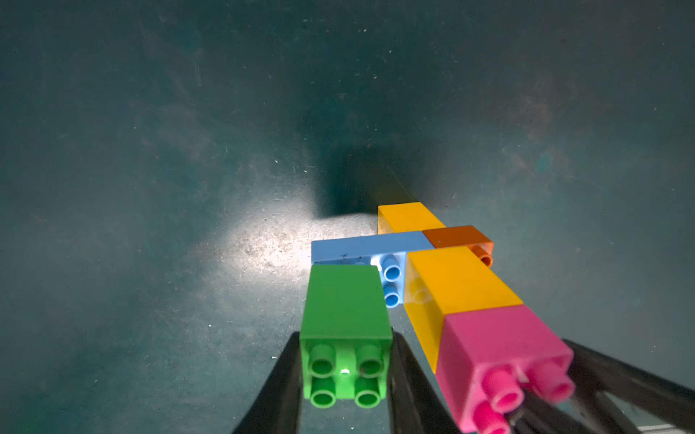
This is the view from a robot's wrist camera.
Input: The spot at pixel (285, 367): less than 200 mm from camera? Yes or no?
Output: Yes
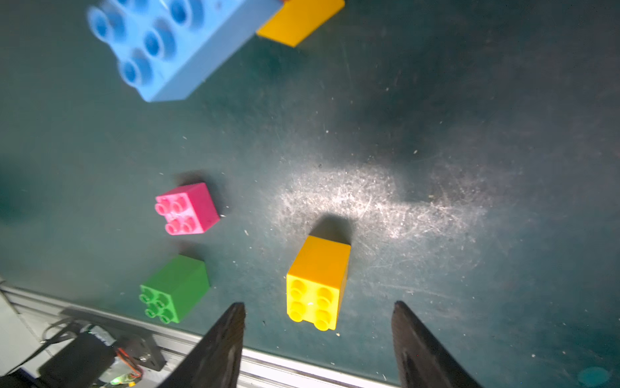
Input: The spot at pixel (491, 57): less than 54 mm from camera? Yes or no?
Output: No
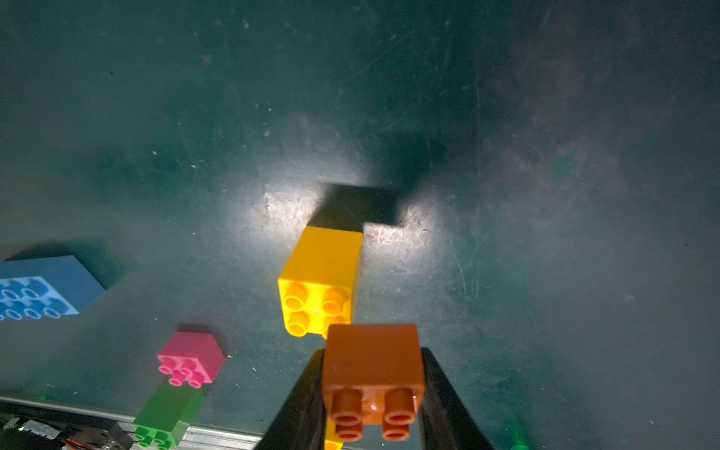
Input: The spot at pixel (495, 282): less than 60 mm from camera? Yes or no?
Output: No
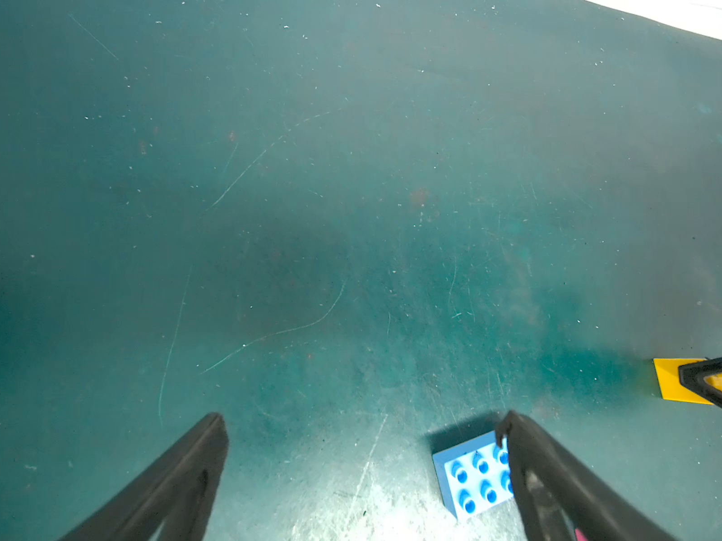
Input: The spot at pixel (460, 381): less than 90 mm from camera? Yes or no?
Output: No
